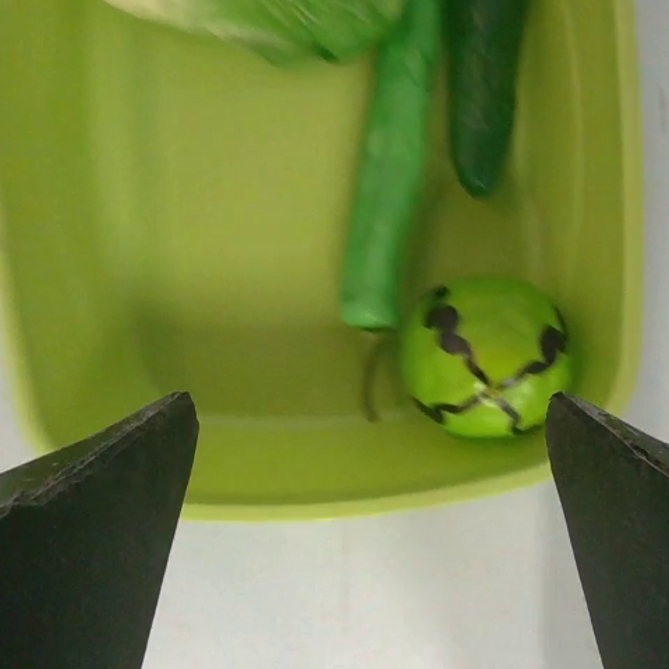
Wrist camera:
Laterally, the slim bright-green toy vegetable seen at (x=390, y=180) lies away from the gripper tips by 0.4 inches to the right.
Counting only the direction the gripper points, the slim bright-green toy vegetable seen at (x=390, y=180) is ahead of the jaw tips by 6.9 inches.
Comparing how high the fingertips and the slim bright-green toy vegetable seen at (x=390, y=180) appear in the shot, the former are lower.
